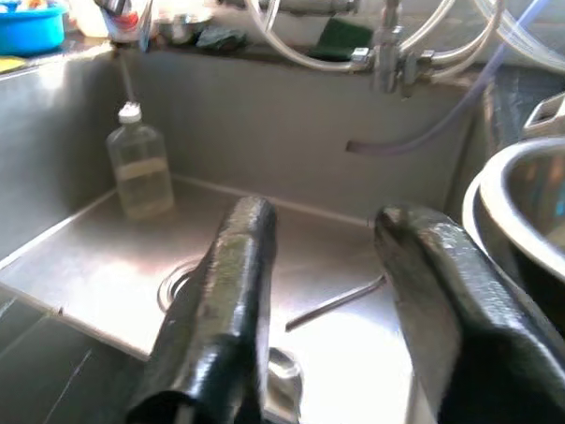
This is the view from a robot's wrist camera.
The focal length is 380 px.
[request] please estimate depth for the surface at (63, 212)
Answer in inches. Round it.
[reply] 22 in, roughly.
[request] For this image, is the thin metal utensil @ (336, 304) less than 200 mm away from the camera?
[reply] no
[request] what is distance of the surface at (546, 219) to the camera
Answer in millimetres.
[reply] Roughly 145 mm.
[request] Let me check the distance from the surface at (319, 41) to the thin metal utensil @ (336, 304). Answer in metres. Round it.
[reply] My estimate is 0.34 m.
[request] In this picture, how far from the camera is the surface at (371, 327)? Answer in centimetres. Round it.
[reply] Its depth is about 43 cm.
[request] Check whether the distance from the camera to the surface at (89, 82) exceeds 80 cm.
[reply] no
